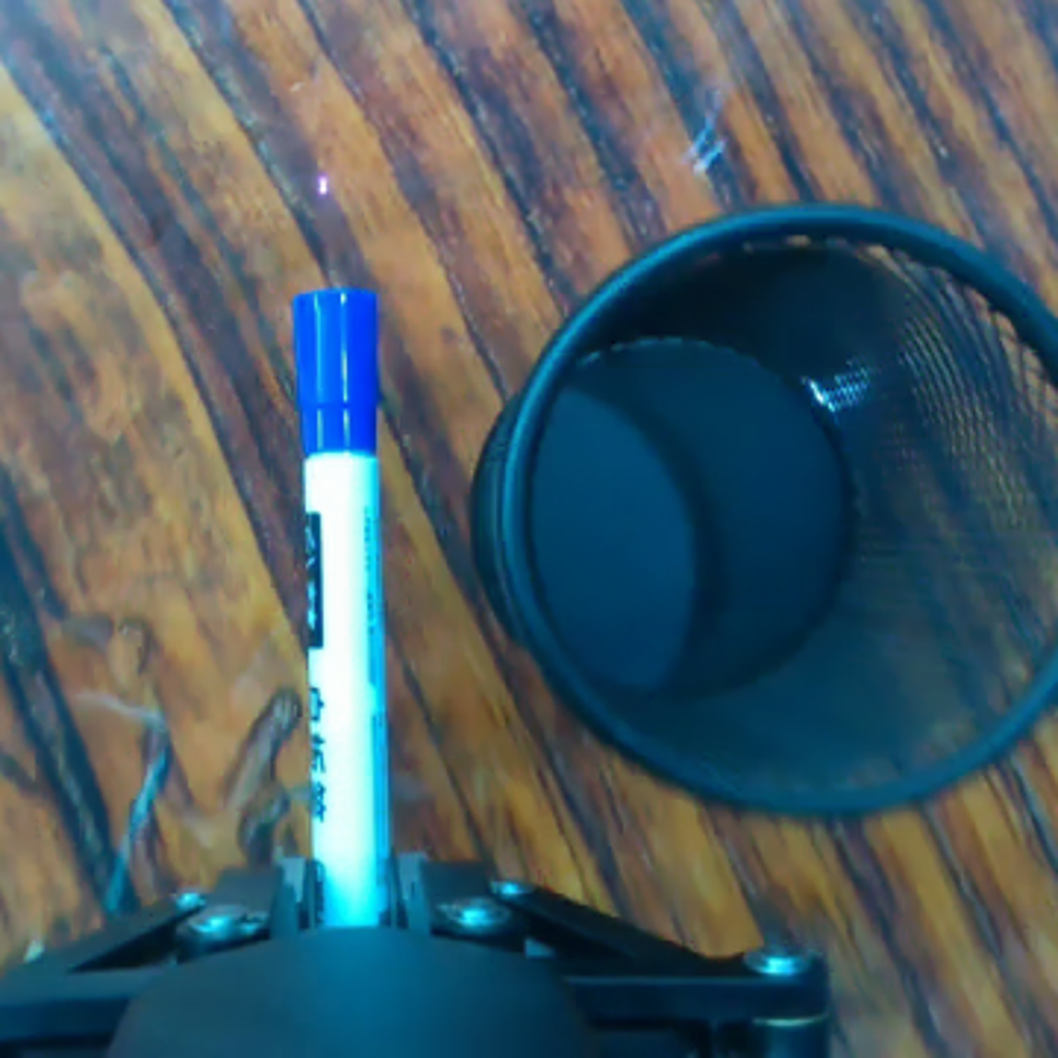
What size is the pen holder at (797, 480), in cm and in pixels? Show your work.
Real span ≈ 8.8 cm
Edge pixels: (592, 728), (1029, 291)
Span in pixels = √((1029 - 592)² + (728 - 291)²) = 618 px
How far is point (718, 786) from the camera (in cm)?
19.4
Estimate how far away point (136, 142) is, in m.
0.288
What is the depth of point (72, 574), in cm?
28.8
